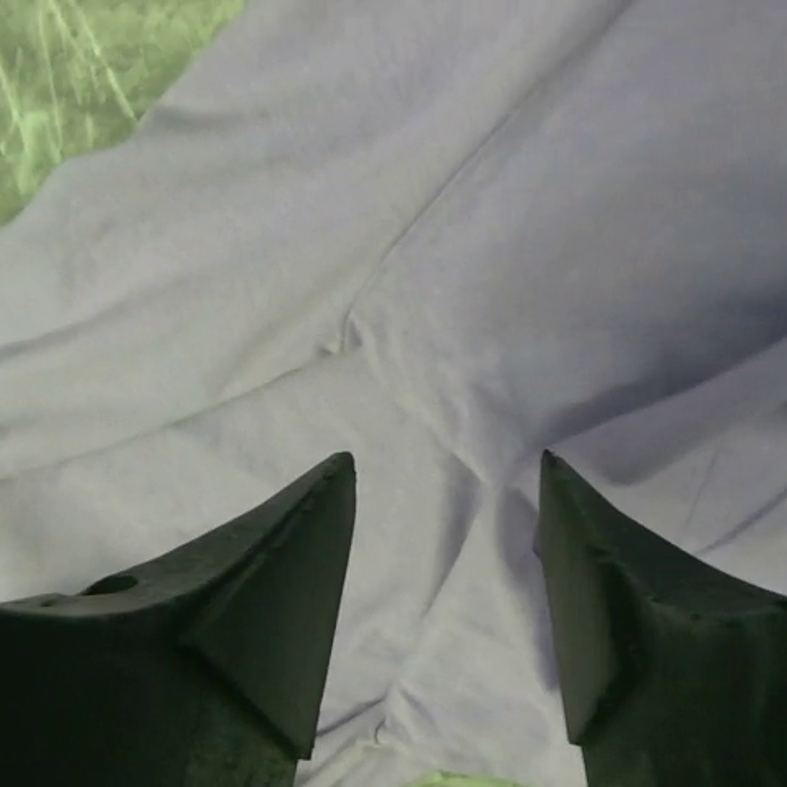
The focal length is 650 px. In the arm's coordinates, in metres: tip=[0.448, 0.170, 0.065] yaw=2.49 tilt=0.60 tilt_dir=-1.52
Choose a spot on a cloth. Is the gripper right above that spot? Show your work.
Cloth: pixel (656, 241)
Going straight down, the gripper lands at: (518, 389)
Offset right in the picture ≈ 0.035 m
Offset up in the picture ≈ 0.047 m
Picture right, in the arm's axes = (cos(yaw), sin(yaw)) = (cos(2.49), sin(2.49)) = (-0.795, 0.606)
Picture up, in the arm's axes = (-sin(yaw), cos(yaw)) = (-0.606, -0.795)
Move = offset right × picture right + offset up × picture up = 0.035 × (-0.795, 0.606) + 0.047 × (-0.606, -0.795) = (-0.056, -0.016) m
Target = tip + move = (0.448, 0.170) + (-0.056, -0.016) = (0.392, 0.154) m
Distance to move = √((-0.056)² + (-0.016)²) = 0.058 m
Lined up (within 0.02 m)? 0.058 ≥ 0.02, so no
